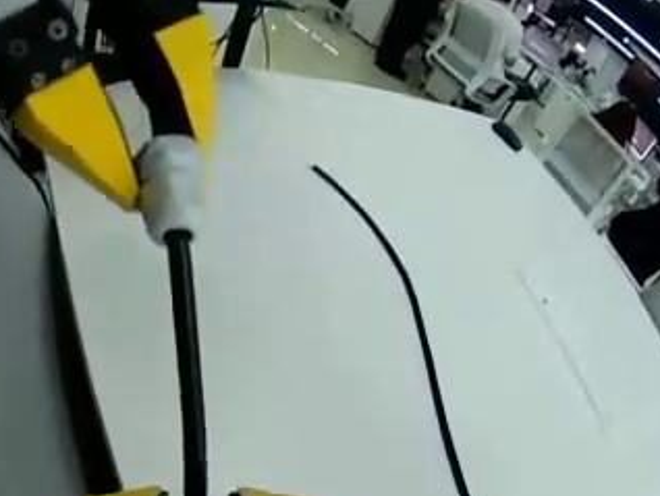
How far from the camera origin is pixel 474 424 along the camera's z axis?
14.91 inches

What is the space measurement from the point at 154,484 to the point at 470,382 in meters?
0.31

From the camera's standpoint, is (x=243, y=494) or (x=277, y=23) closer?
(x=243, y=494)

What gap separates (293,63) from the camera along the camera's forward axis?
304.1 cm

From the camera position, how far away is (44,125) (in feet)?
0.28

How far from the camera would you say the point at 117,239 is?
33.0cm

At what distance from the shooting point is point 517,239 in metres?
0.69

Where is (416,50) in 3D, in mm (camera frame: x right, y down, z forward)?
(887, -1795, 3721)

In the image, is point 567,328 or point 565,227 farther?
point 565,227

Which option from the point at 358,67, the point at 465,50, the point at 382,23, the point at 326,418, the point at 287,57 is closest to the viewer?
the point at 326,418

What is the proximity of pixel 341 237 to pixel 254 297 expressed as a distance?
0.467 feet

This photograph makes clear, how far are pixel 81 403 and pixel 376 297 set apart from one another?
0.929 ft

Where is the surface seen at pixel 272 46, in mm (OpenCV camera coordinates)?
(-353, -1571, 3151)

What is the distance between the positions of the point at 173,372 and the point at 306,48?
3.59 metres

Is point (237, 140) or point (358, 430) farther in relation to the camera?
point (237, 140)

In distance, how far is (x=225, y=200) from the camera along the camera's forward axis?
0.42m

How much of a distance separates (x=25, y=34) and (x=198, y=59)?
51 mm

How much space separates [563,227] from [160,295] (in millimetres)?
875

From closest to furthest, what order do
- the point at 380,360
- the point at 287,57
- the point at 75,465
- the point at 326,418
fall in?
1. the point at 75,465
2. the point at 326,418
3. the point at 380,360
4. the point at 287,57

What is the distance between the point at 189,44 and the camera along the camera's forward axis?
0.12 m

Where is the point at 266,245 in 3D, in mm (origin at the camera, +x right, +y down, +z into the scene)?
(-59, -2, 404)

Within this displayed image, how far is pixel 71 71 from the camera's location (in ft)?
0.29

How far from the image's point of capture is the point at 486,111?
9.785 feet
